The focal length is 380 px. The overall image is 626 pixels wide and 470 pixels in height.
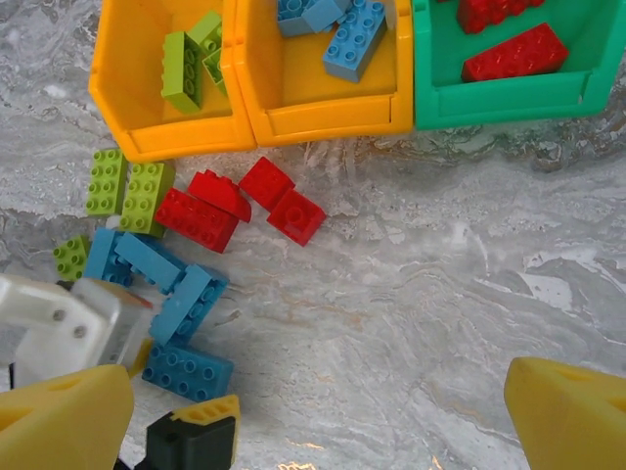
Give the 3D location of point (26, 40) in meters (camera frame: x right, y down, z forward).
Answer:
(-0.332, -0.225, 0.437)

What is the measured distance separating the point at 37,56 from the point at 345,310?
447mm

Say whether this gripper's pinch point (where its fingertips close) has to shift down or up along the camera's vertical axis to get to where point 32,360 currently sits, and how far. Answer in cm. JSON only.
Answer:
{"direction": "down", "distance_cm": 2.8}

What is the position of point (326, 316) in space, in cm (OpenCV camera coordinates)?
(0.9, 6.2, 29.1)

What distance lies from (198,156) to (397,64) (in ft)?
0.631

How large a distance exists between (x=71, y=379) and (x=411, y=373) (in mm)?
231

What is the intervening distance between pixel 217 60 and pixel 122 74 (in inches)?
3.14

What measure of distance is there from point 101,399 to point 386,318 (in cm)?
22.3

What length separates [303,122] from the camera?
0.937ft

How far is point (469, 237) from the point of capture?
0.279 meters

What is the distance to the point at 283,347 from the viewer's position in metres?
0.293

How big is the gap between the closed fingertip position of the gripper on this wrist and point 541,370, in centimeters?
5.0

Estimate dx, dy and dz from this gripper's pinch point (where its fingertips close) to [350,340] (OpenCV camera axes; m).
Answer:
(0.026, 0.042, 0.189)

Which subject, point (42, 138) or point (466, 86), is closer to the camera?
point (466, 86)

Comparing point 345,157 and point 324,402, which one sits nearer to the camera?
point 324,402

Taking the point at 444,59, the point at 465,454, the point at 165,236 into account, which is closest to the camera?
the point at 465,454

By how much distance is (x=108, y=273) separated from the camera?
31.2 cm

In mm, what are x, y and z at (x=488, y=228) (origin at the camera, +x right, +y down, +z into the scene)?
(127, -5, 277)

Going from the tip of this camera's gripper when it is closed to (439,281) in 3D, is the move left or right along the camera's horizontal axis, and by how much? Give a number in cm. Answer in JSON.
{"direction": "right", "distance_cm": 9.0}

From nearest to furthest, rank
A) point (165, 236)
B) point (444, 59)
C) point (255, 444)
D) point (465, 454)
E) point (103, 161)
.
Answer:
1. point (465, 454)
2. point (255, 444)
3. point (444, 59)
4. point (165, 236)
5. point (103, 161)

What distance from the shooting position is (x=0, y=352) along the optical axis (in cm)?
35.2

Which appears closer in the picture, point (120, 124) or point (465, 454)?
point (465, 454)

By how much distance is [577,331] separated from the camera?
0.250 metres

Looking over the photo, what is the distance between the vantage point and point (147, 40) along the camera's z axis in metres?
0.343

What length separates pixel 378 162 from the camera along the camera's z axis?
1.006 feet

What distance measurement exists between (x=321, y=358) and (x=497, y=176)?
0.619 feet

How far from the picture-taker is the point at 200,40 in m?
0.334
